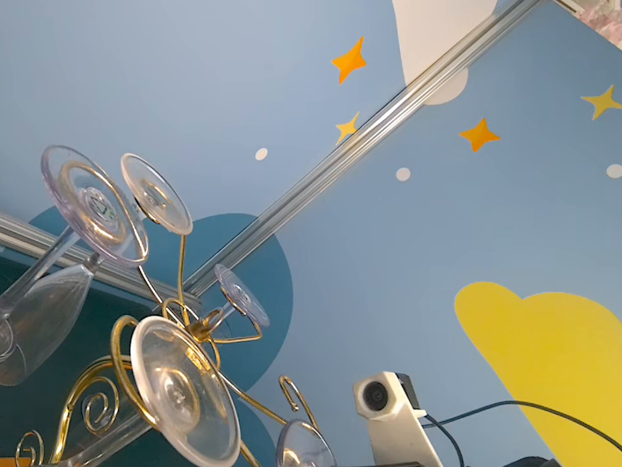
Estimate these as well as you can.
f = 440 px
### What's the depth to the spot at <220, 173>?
76.1 centimeters

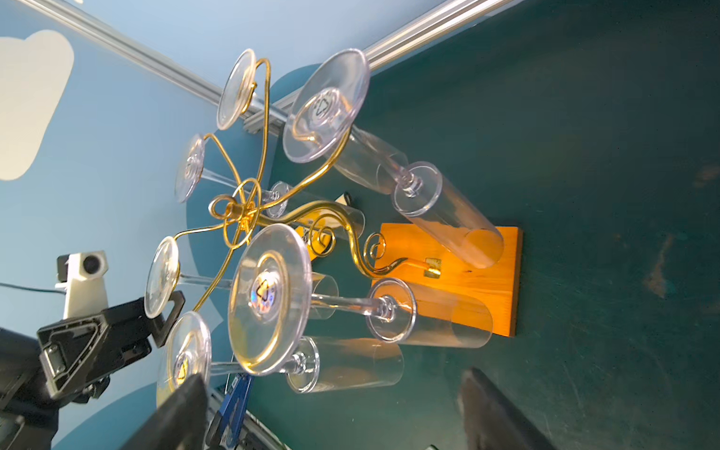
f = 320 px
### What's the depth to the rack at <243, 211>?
25.1 centimeters

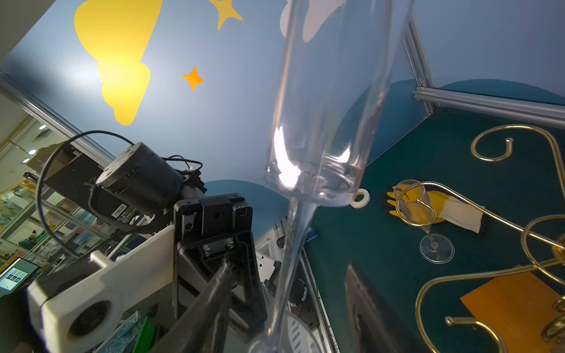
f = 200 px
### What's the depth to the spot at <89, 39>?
53.1 centimeters

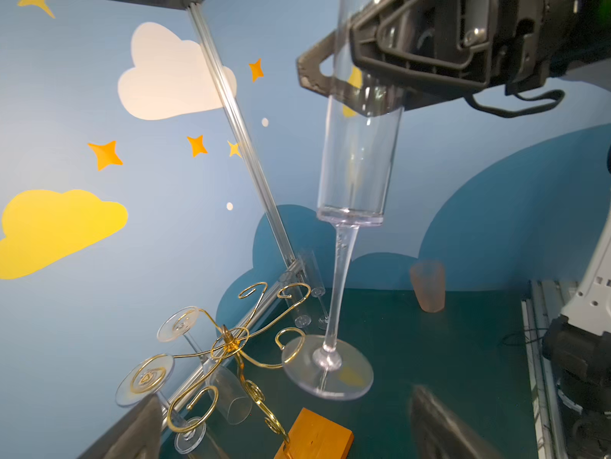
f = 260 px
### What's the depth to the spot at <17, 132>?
42.3 centimeters

